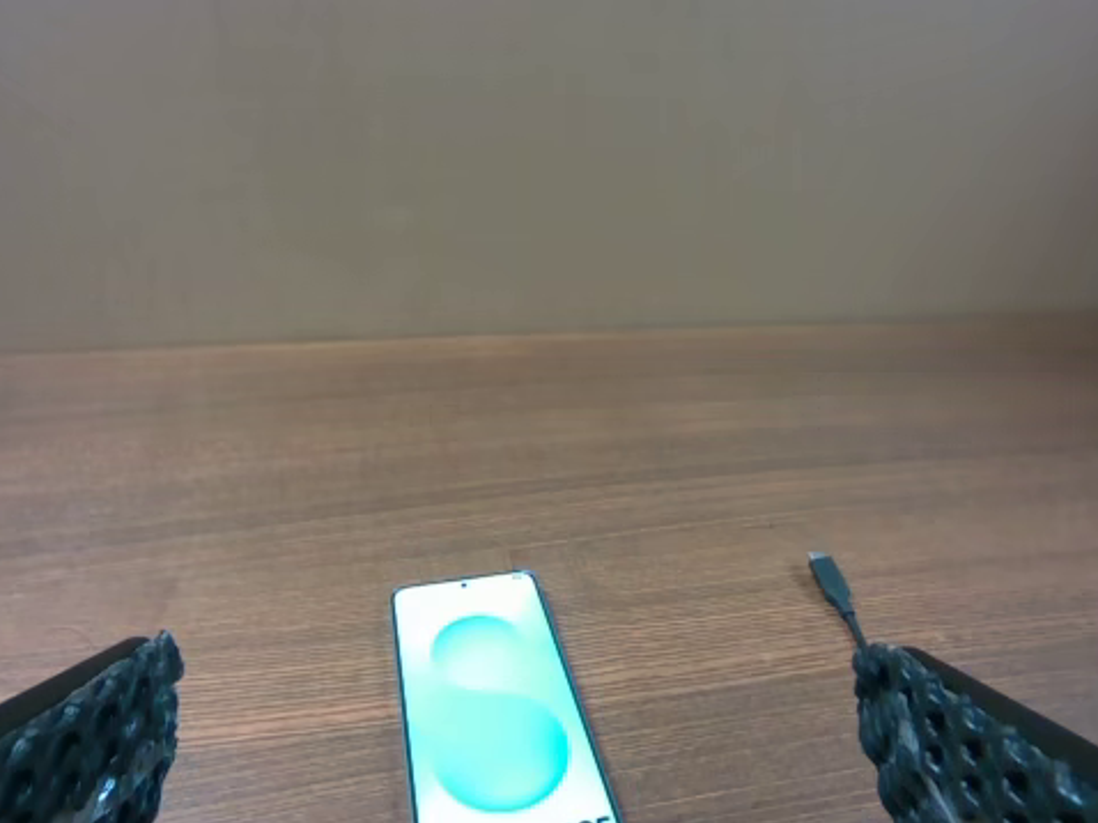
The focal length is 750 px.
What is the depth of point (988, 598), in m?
0.370
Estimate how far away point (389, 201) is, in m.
0.563
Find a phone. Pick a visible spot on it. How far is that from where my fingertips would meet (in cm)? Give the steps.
Where the fingertips would meet: pixel (524, 679), depth: about 9.5 cm
Phone: pixel (501, 750), depth: about 27.6 cm
Forward = object depth - fingertip depth = 27.6 - 9.5 = 18.1 cm
Right of the fingertips: about -1.0 cm
Down from the fingertips: about 9.1 cm
Straight-line distance = sqrt(forward^2 + right^2 + down^2) = sqrt(18.1^2 + (-1.0)^2 + 9.1^2) = 20.3 cm
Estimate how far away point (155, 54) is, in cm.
48.4
